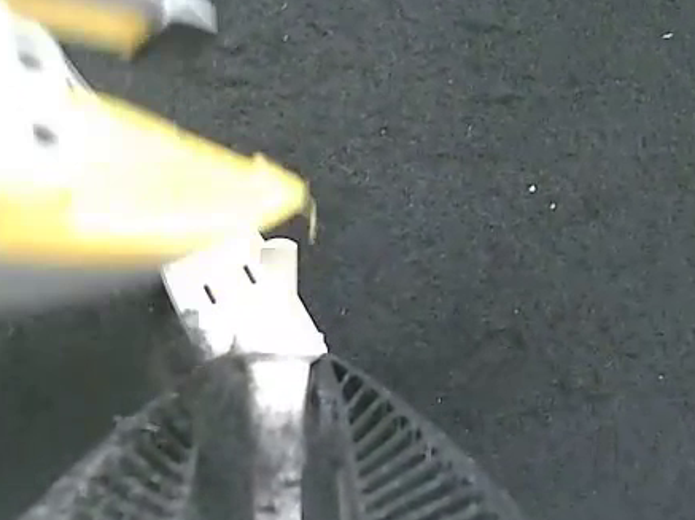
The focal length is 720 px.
### How much further away from here is the spot at (547,218) than the spot at (164,205), in cm?
My estimate is 14.4 centimetres.

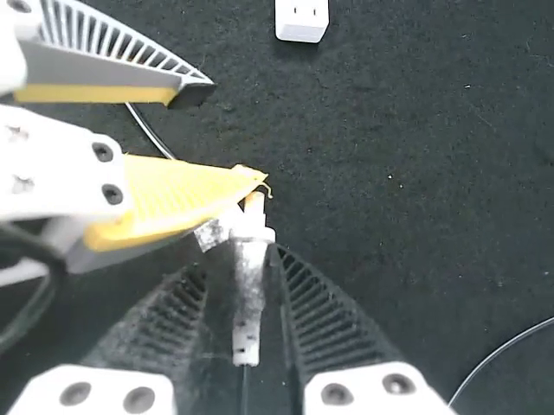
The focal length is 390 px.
### How much further away from here is the white plug at (247,298) than the spot at (321,386), in cm?
My estimate is 4.3 centimetres.

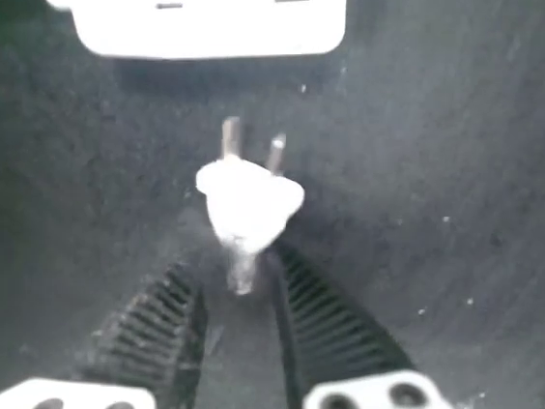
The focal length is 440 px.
### How much further away from here is the spot at (93,319) than the white outlet block at (204,9), in cm?
My estimate is 6.1 centimetres.

